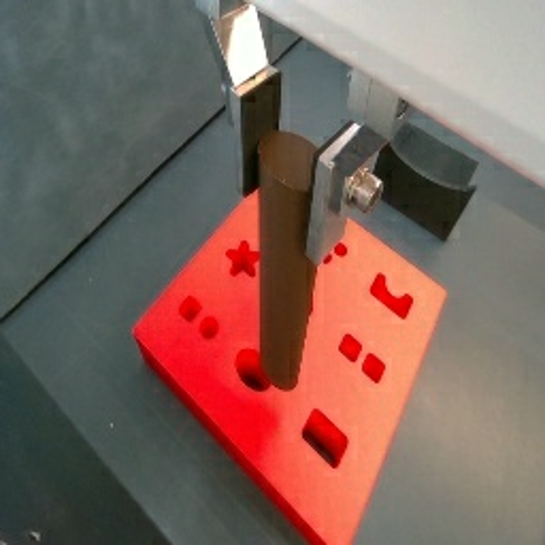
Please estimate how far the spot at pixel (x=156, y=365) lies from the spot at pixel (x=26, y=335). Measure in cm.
Roughly 15.8 cm.
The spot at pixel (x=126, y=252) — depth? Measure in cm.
Approximately 40.8 cm.
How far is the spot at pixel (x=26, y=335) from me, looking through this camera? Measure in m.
About 0.353 m from the camera.
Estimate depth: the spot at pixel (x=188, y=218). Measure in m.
I'd estimate 0.438 m.
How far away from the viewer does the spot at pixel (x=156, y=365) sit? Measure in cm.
31.5 cm from the camera.
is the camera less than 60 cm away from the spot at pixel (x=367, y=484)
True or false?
True
